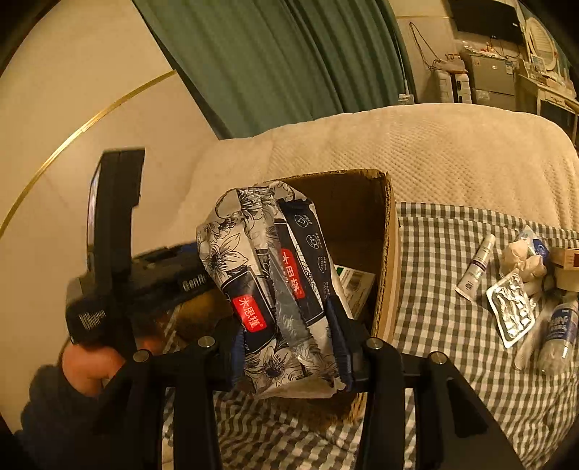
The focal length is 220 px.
Any slim white tube in view? (Y/N) Y
Of the two, the spot at (392, 102) and the spot at (391, 148), which one is farther back? spot at (392, 102)
Where in the image can you see the grey-and-white checked cloth? (434, 253)
Nearer to camera: the spot at (314, 273), or the spot at (318, 82)? spot at (314, 273)
